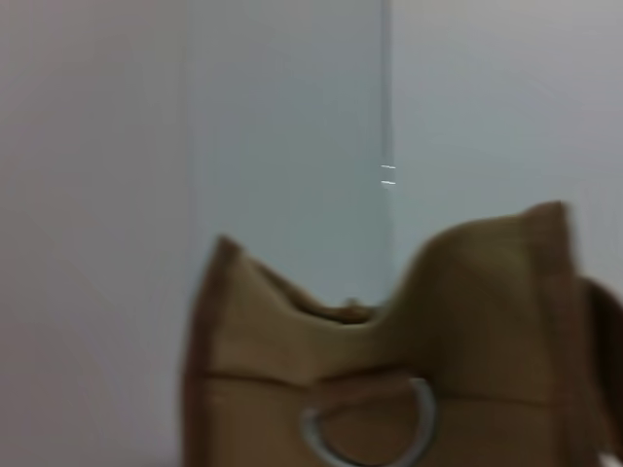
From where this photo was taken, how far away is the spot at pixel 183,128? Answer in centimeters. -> 63.9 cm
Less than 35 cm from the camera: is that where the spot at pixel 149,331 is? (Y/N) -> N
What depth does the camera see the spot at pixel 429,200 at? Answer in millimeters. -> 911 mm
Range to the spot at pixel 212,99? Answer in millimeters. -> 675 mm
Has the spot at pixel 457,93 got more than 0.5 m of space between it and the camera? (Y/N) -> Y
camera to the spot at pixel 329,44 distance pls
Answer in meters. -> 0.884 m
